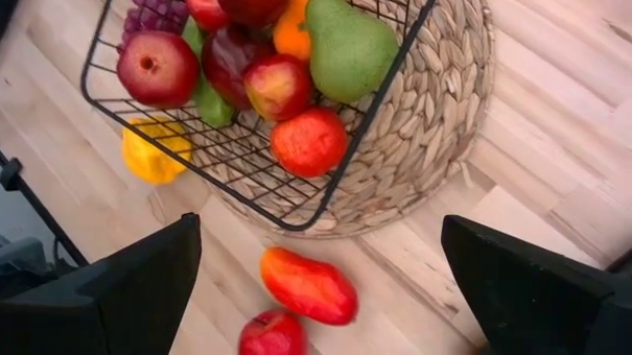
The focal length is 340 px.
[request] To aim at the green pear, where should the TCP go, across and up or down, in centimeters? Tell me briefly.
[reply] Shift 3.3 cm to the right and 5.4 cm up.
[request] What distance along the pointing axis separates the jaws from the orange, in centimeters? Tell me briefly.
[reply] 26.3 cm in the pointing direction.
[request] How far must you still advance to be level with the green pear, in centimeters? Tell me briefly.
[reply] Looks like 19.4 cm.
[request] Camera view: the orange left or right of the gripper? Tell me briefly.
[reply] Left, no doubt.
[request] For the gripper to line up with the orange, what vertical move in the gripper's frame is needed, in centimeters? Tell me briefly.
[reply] Looks like 6.1 cm up.
